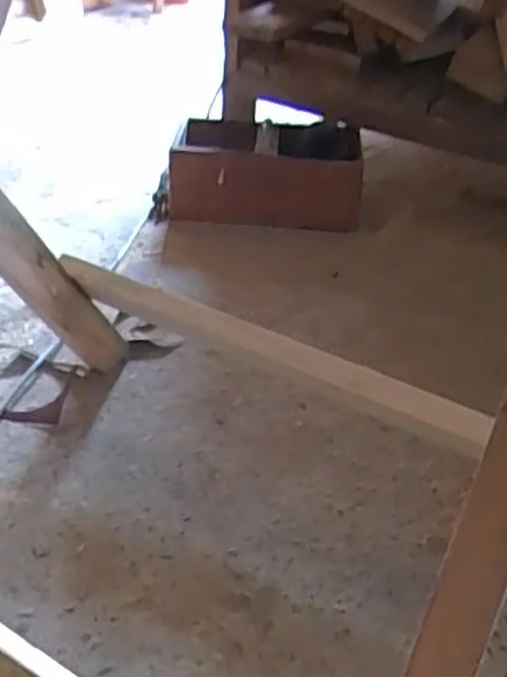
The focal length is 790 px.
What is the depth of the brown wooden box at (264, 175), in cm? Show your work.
Edges: (168, 171), (363, 179)
Physical span ≈ 34.9 cm
Span in the image = √((363 − 168)² + (179 − 171)²) = 195 px
Depth = focal length × physical span ÷ span in the image = 790 × 34.9 ÷ 195 = 141.4 cm
